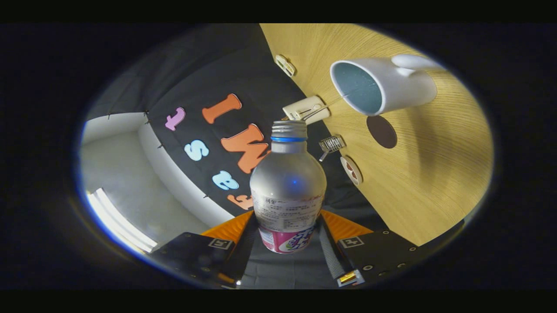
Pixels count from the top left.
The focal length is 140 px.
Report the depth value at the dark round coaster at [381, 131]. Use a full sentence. From where the picture was taken, the dark round coaster at [381, 131] is about 24.1 centimetres away.
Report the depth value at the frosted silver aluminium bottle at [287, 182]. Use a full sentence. From where the picture was taken, the frosted silver aluminium bottle at [287, 182] is about 9.1 centimetres away.
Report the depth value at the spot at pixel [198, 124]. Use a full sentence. From where the picture was taken, the spot at pixel [198, 124] is about 75.3 centimetres away.
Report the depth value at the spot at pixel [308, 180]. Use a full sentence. From where the picture was taken, the spot at pixel [308, 180] is about 9.3 centimetres away.
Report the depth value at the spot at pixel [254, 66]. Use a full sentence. From where the picture was taken, the spot at pixel [254, 66] is about 60.1 centimetres away.
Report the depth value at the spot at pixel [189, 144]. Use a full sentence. From where the picture was taken, the spot at pixel [189, 144] is about 82.3 centimetres away.
